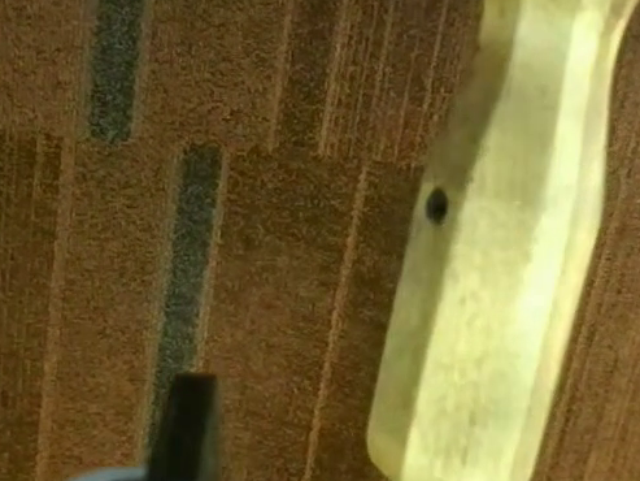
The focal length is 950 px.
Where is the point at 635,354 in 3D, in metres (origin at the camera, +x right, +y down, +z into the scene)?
(0.402, 0.146, 1.225)

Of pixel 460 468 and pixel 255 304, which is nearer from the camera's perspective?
pixel 460 468

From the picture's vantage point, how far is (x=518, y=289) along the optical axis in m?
0.176

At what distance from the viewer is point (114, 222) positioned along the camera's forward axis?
97.1cm

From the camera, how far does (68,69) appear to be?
3.011ft

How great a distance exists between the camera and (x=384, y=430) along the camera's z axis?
0.192 m

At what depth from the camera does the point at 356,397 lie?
112.5cm

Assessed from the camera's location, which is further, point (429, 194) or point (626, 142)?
point (626, 142)

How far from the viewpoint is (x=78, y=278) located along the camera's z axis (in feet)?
3.182

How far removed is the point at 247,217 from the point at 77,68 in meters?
0.233

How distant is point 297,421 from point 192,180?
1.038 ft

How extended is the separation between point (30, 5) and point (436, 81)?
0.437 meters

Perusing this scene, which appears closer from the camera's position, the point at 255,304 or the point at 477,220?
the point at 477,220

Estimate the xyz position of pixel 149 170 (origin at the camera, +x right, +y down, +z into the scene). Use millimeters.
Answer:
(-174, -70, 972)

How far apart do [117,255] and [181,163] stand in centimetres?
11.6

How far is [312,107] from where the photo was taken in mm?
1022

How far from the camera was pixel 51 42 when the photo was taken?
905mm

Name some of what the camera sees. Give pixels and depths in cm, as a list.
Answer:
- tan wooden handle [512,224]: 17.5 cm
